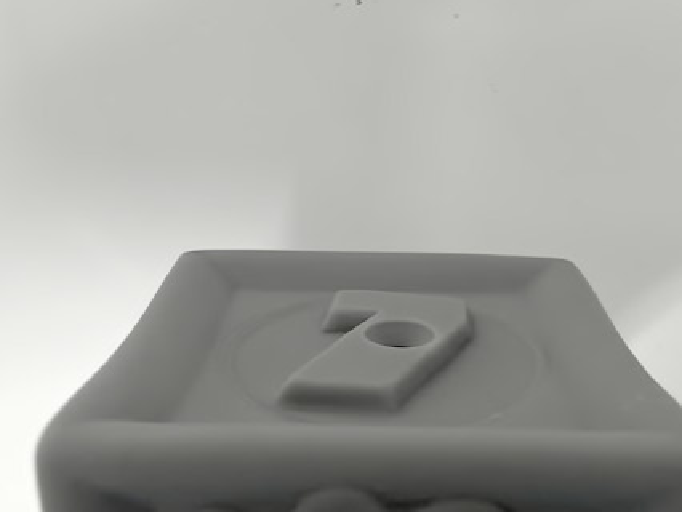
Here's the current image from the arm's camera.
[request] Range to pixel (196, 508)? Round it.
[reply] 7 cm from the camera.
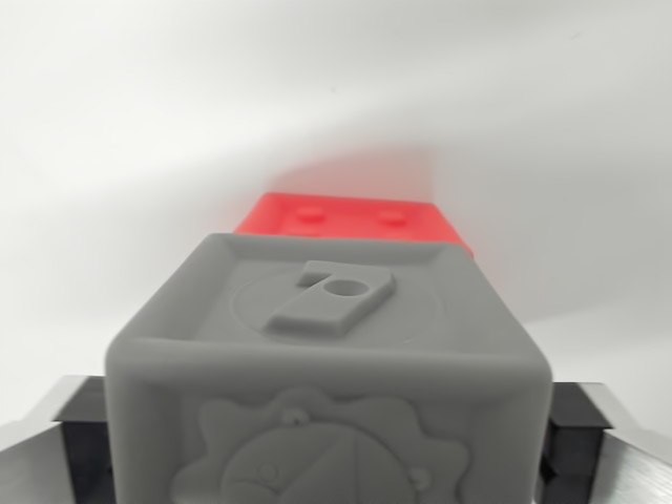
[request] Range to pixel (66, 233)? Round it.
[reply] 17 cm from the camera.
